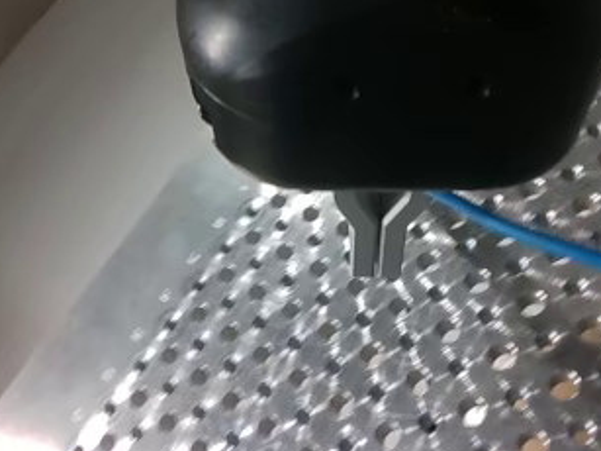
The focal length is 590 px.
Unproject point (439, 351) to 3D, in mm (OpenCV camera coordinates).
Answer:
(47, 43, 198)

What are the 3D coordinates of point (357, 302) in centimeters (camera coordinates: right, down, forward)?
(2.1, 2.9, 22.2)

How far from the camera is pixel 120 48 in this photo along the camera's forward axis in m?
1.857

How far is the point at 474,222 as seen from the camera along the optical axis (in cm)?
21.7

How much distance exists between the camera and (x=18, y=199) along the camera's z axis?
1.674 m

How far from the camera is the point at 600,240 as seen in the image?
7.58 inches

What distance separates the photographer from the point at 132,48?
1.828 m

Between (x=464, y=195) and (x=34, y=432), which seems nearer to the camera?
(x=464, y=195)

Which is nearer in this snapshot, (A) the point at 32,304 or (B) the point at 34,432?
(B) the point at 34,432

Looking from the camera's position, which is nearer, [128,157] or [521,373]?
[521,373]

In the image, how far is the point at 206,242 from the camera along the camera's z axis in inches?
10.82

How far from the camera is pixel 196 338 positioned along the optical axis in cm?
24.8

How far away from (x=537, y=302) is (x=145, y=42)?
70.71 inches

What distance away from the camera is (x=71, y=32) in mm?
2064

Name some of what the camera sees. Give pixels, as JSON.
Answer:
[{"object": "cable", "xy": [592, 257]}]

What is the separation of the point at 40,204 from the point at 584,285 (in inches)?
63.97

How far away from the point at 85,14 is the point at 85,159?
28.26 inches

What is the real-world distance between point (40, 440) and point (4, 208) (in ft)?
5.218
